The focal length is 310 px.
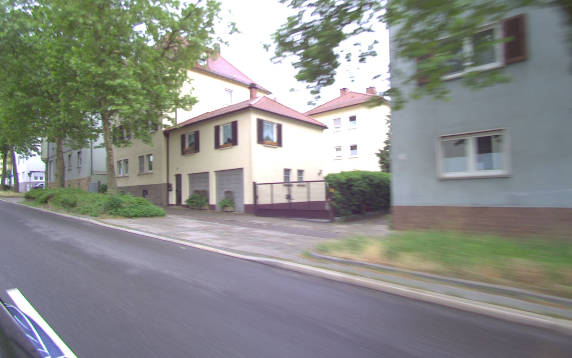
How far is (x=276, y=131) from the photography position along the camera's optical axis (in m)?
18.0

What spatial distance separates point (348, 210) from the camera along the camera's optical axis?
1399 cm

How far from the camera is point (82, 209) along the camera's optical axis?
13.6 m

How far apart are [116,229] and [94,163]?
2681 cm

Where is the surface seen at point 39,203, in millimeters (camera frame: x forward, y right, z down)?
(18074, -14588, 1405)

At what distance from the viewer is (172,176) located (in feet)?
71.0

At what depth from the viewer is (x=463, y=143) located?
511 inches

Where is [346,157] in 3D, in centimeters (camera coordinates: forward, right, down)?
(3025, 583, -205)

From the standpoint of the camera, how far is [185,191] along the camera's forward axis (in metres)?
20.6

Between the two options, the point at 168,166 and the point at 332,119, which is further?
the point at 332,119

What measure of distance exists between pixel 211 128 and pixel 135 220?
8.01 meters

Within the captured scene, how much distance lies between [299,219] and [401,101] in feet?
28.3

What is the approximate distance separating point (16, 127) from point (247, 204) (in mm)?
17206

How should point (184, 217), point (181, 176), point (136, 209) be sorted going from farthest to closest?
1. point (181, 176)
2. point (184, 217)
3. point (136, 209)

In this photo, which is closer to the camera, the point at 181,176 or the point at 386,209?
the point at 386,209

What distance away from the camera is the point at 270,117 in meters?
17.7

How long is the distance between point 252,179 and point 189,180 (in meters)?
6.24

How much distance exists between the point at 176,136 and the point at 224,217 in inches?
346

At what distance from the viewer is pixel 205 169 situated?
62.9ft

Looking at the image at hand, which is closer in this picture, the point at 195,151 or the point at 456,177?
the point at 456,177

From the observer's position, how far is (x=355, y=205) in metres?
14.3

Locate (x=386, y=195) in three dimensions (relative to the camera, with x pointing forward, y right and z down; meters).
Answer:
(16.76, 5.37, 0.87)

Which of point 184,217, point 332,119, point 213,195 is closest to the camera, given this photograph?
point 184,217
